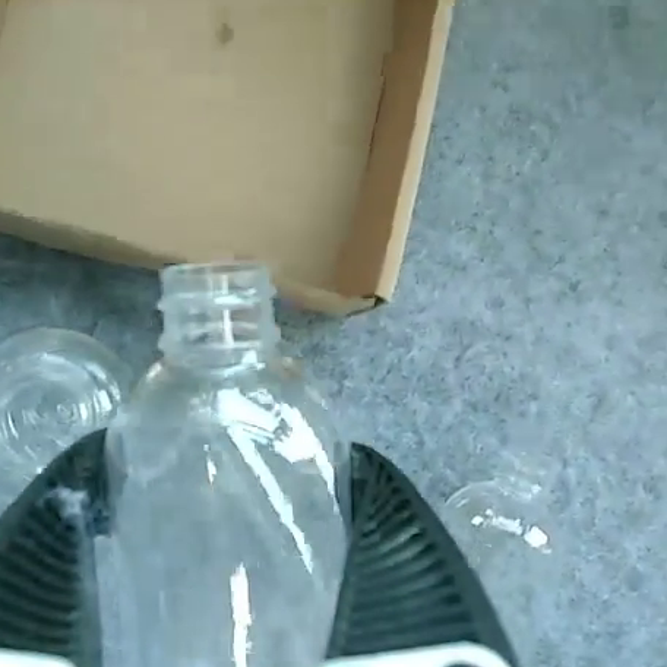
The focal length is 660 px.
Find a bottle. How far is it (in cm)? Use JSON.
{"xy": [228, 458], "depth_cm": 10.7}
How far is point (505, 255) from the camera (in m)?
0.26
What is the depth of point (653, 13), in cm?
27.7
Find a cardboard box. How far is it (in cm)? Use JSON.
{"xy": [154, 125], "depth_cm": 24.0}
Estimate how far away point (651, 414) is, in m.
0.26
